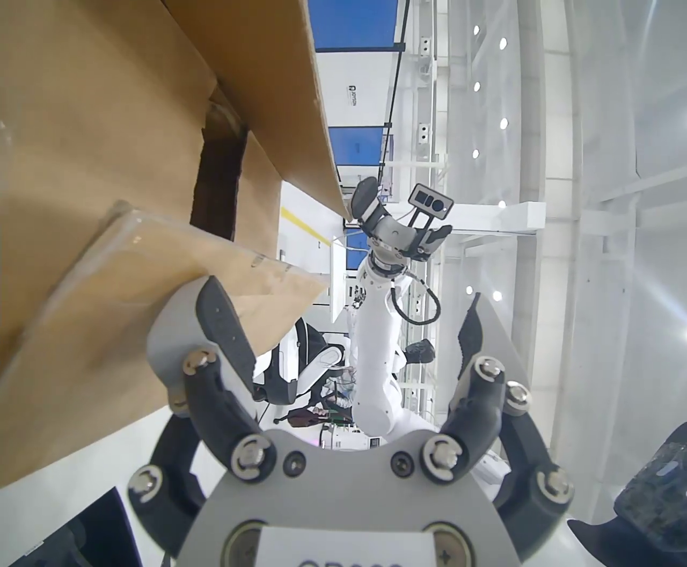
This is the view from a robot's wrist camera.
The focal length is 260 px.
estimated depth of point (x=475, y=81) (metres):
5.72
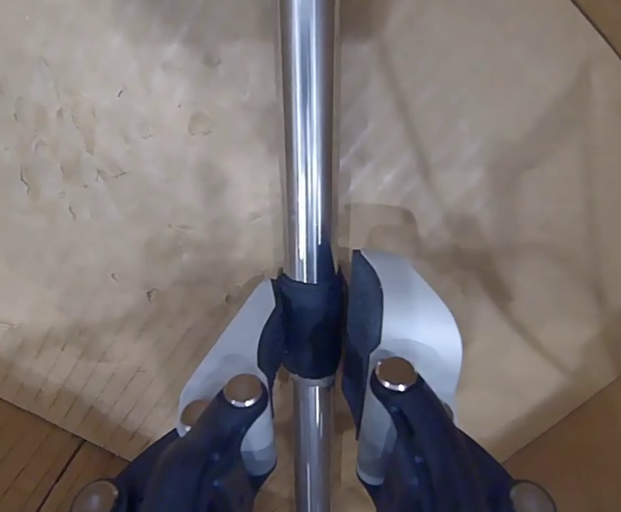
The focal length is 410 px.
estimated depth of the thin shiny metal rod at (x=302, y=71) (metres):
0.09
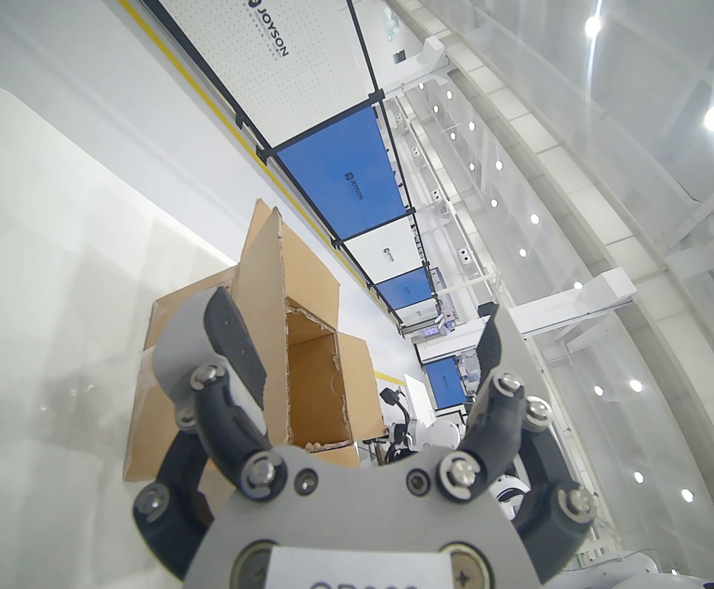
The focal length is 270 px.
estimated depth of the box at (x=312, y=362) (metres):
0.61
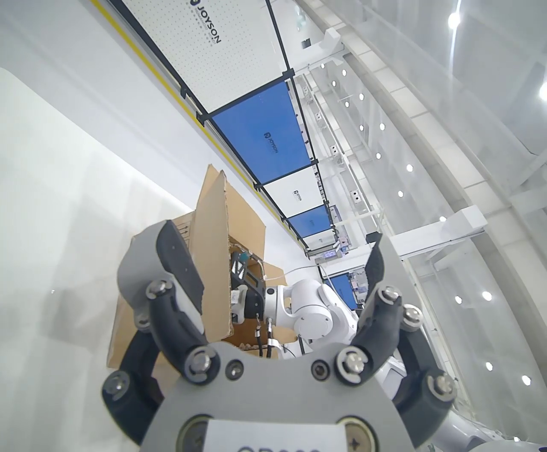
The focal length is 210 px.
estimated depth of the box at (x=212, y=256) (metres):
0.28
